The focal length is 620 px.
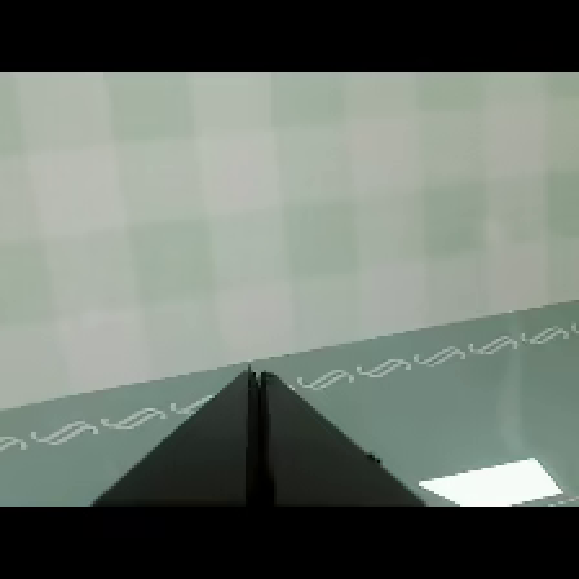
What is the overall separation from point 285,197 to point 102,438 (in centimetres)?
15.4

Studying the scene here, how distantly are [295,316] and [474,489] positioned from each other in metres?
0.162

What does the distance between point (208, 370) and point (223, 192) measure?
0.092 meters

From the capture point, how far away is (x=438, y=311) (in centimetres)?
35.2

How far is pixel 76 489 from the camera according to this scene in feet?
1.042

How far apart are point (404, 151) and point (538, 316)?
13.2 cm

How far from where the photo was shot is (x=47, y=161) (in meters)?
0.287

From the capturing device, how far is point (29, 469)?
310 mm

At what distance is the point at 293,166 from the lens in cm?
31.7

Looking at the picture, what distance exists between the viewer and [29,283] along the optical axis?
294 mm

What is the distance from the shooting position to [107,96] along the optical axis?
289mm

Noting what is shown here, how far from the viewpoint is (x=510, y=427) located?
0.378m

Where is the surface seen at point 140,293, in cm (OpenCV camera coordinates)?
(-6.4, -0.3, 30.8)

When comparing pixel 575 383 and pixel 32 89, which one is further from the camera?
pixel 575 383

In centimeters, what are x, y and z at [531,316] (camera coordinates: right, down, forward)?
(15.5, 1.0, 36.9)

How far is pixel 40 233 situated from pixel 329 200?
14.5 cm

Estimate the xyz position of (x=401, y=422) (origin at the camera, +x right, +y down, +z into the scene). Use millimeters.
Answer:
(76, 71, 359)

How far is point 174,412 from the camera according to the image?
323 mm

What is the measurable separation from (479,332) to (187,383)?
0.561 ft

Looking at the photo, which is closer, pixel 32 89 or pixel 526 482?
pixel 32 89
